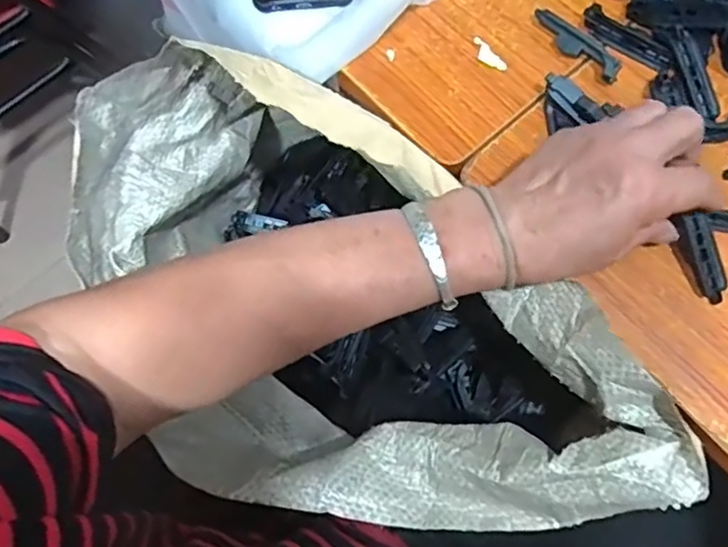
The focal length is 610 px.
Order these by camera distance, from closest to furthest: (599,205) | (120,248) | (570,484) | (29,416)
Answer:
(29,416)
(599,205)
(570,484)
(120,248)

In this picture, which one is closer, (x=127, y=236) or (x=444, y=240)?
(x=444, y=240)

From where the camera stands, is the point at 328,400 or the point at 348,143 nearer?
the point at 348,143

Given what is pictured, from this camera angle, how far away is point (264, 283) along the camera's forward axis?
11.62 inches

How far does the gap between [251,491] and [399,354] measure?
0.141m

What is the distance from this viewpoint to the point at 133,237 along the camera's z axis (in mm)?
441

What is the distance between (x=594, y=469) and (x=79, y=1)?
96.5 centimetres

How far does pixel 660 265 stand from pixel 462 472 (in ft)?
0.567

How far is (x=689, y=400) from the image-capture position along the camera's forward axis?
347 mm

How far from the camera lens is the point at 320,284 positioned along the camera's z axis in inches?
11.86

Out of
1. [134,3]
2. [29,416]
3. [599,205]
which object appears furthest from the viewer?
[134,3]

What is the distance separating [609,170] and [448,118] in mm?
140

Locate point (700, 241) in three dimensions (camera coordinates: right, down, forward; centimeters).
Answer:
(20.4, -1.9, 35.1)

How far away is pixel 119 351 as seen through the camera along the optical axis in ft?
0.942

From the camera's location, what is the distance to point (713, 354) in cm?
35.4

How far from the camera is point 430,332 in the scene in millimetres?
474

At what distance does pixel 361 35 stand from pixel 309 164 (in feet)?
0.606

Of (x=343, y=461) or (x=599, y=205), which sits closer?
(x=599, y=205)

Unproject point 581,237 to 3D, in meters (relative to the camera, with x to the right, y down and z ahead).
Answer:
(0.113, -0.019, 0.306)

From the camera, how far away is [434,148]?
0.406 meters

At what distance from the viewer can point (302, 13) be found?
0.442 metres

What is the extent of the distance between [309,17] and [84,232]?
21.8 centimetres

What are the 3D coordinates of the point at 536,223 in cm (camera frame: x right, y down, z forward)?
(9.0, -2.6, 30.8)
